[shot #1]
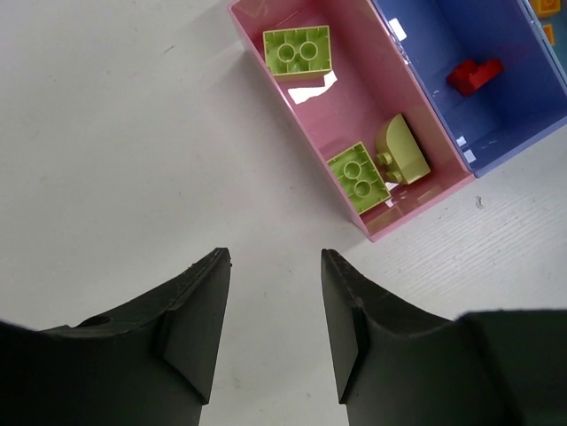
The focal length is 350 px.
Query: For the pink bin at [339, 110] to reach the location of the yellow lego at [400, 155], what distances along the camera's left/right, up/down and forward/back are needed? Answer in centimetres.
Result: 3.9cm to the right / 4.0cm down / 2.7cm back.
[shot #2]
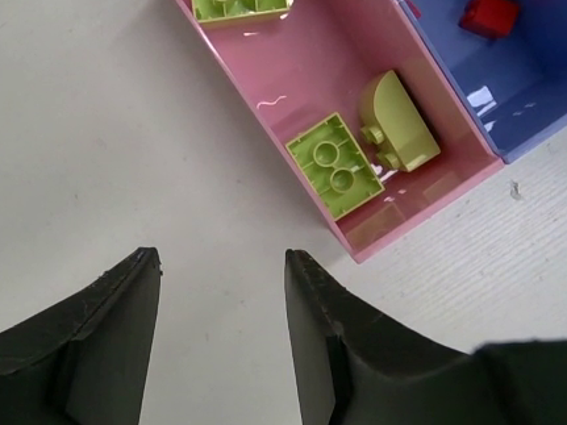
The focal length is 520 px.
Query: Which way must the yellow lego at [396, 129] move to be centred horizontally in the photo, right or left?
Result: Left.
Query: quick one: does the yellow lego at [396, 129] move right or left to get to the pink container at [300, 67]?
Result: Left.
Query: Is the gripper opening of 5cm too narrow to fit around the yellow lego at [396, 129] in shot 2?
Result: No.
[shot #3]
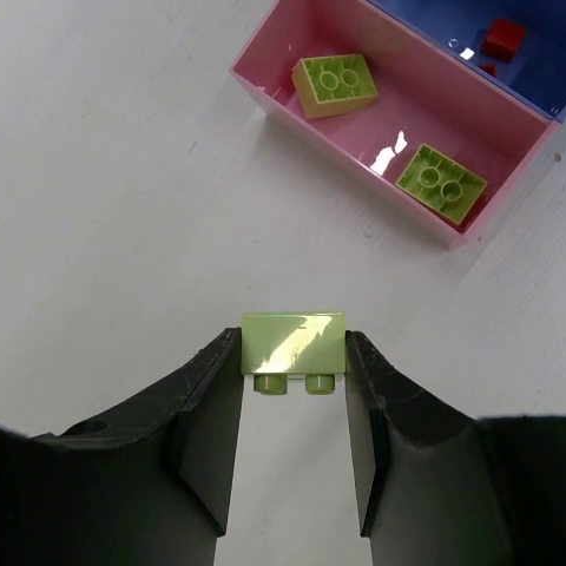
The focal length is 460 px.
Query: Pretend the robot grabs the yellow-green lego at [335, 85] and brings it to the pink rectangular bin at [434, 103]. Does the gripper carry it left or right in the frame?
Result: Right.
